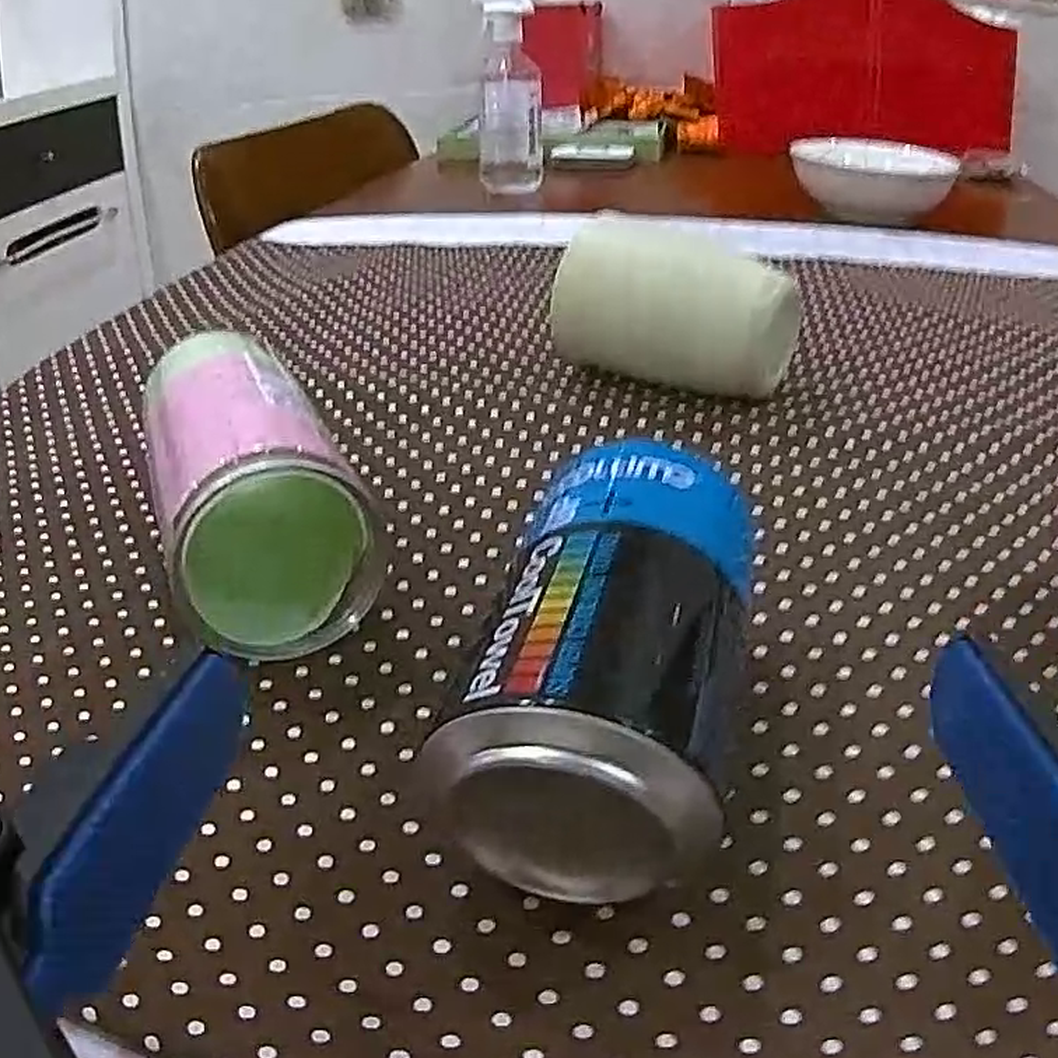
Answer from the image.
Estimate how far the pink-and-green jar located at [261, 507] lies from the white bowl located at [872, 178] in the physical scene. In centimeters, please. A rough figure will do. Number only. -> 63
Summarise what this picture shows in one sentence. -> Three cylindrical items, including a blue-and-black can, lie on a dotted brown tablecloth between two blue gripper fingers, with a bottle, a bowl and red items behind them.
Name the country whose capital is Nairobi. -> Kenya
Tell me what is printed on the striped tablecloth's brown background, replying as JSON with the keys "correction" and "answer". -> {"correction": "The tablecloth is not striped.", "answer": "light polka dots"}
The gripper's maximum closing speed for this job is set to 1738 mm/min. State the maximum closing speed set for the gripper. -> 1738 mm/min
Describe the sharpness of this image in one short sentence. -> The image is somewhat soft and grainy, with smeared fine detail.
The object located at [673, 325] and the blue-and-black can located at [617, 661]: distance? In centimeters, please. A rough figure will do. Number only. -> 24
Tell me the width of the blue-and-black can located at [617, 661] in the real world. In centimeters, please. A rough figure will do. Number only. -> 5
